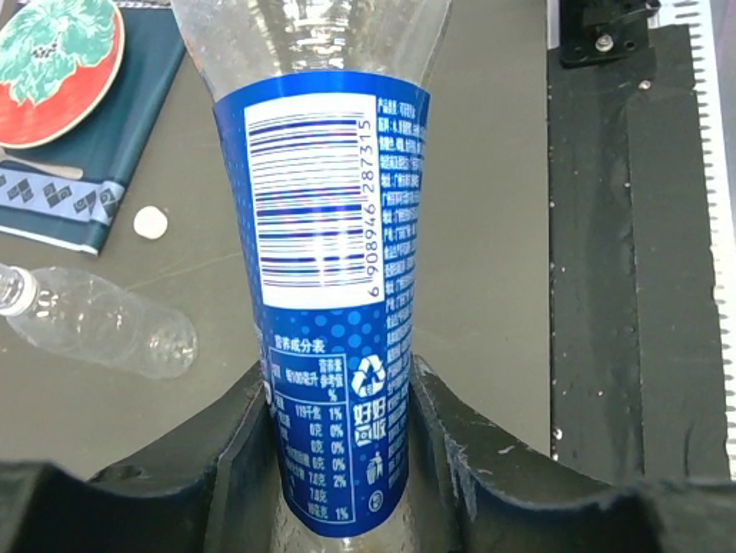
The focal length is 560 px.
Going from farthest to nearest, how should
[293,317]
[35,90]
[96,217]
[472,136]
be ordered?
[35,90] > [96,217] > [472,136] > [293,317]

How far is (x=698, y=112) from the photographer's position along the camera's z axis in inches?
18.21

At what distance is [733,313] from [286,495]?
0.416 m

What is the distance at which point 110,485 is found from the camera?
0.209 feet

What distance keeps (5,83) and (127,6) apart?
183mm

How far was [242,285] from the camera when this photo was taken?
1.723ft

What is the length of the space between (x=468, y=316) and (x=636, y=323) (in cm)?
12.5

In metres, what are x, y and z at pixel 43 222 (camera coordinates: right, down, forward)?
(-0.366, -0.061, 0.611)

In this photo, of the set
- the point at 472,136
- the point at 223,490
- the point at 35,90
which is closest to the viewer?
the point at 223,490

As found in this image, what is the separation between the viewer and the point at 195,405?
0.500 meters

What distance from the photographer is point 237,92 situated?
9.2 cm

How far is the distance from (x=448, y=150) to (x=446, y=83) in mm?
71

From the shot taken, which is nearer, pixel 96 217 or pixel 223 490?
pixel 223 490

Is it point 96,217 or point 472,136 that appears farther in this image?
point 96,217

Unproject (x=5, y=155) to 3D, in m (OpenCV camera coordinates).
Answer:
(-0.441, -0.148, 0.657)

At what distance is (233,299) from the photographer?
0.523 metres

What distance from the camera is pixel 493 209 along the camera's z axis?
48.6 centimetres

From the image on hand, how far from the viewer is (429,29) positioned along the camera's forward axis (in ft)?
0.320

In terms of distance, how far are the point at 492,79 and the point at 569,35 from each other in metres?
0.074

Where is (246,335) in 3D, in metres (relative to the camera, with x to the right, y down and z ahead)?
(-0.112, 0.054, 0.509)

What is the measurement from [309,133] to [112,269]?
0.551m

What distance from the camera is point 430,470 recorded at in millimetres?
93

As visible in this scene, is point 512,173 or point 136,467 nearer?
point 136,467
